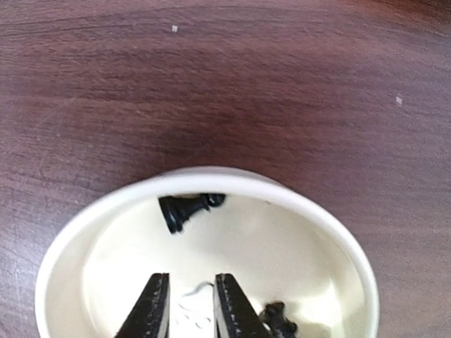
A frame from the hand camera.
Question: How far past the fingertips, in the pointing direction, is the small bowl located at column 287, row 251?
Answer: 1.5 centimeters from the fingertips.

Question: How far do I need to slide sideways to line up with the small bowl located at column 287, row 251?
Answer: From here, 3.8 centimeters right.

